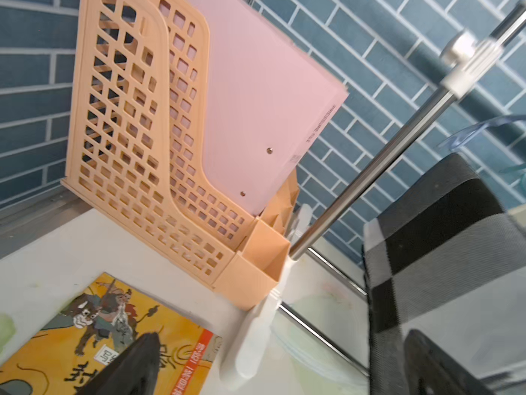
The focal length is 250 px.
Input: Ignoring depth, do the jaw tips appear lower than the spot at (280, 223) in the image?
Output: Yes.
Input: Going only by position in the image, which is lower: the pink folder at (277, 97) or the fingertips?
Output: The fingertips.
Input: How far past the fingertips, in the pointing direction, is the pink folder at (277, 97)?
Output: ~253 millimetres.
